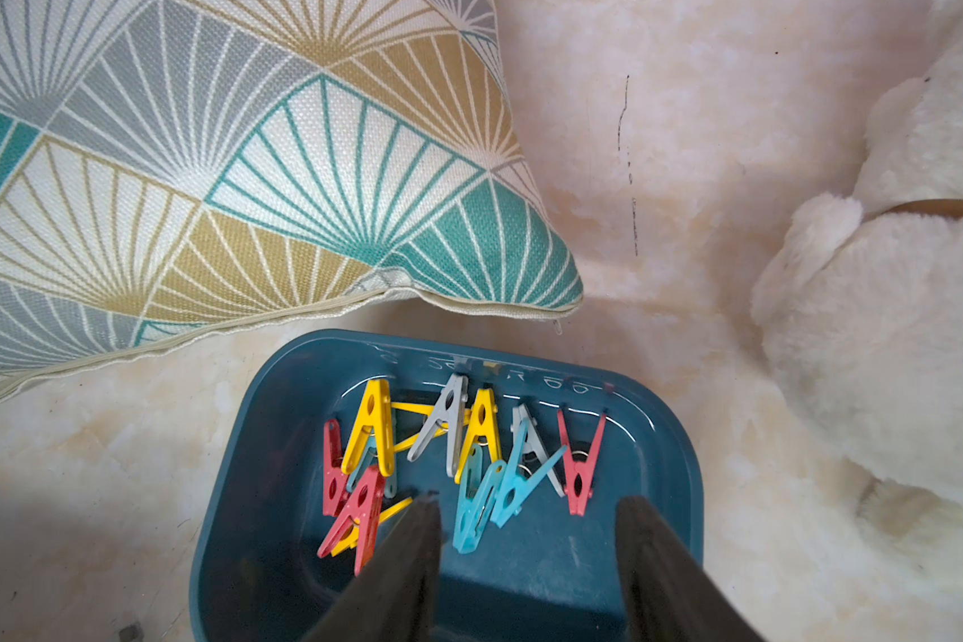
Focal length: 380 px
Input: If something struck the white plush toy at pixel <916, 332> on its right as seen in the photo, would the white plush toy at pixel <916, 332> move toward the middle or the edge of the frame?
Output: The middle.
Input: If the white plush toy at pixel <916, 332> were pushed farther away from the gripper in the camera view, which side of the gripper would it end up on, left or right?
Output: Right.
